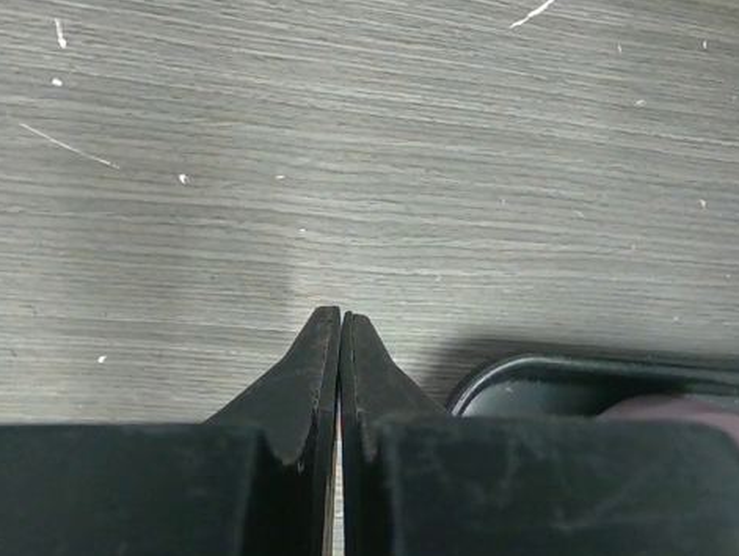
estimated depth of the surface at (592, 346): 268 millimeters
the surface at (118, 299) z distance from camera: 223 millimeters
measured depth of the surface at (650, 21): 266 millimeters
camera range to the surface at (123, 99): 219 millimeters
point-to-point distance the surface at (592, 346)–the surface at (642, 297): 32 millimeters
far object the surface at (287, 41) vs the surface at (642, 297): the surface at (642, 297)
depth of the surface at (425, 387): 252 millimeters
